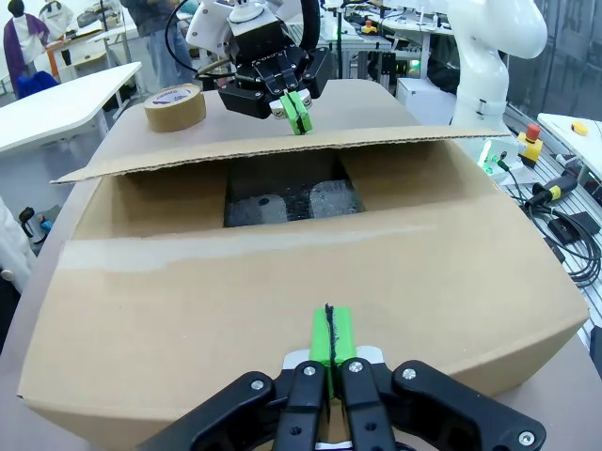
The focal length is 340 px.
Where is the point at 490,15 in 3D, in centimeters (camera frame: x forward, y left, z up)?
(46.5, -35.1, 39.4)

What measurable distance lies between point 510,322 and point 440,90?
6.614ft

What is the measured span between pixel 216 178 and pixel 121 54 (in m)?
3.334

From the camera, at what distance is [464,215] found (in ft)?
0.695

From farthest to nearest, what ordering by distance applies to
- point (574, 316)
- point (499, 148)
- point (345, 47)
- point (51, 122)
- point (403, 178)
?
1. point (345, 47)
2. point (51, 122)
3. point (499, 148)
4. point (403, 178)
5. point (574, 316)

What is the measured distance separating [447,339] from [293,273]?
8.8 cm

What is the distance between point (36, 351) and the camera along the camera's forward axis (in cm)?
14.8

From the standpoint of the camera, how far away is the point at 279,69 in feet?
1.043

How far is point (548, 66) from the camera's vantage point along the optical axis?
2429 mm

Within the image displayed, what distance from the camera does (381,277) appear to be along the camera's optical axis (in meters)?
0.177

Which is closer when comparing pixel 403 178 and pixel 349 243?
pixel 349 243

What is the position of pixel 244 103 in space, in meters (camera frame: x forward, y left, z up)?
(0.313, 0.054, 0.123)

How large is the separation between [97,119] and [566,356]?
3.544ft

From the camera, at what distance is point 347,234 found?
20.2 cm

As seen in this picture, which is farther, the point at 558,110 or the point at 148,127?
the point at 558,110

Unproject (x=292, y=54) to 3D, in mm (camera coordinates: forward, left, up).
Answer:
(333, 8, 189)

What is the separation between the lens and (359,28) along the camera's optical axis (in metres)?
2.005

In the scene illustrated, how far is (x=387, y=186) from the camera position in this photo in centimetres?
24.1

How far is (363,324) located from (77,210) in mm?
441

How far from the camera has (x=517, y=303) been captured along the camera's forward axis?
0.167m

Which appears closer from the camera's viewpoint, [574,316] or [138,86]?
[574,316]

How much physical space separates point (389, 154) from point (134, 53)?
3317 millimetres

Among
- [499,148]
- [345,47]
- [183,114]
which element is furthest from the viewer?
[345,47]
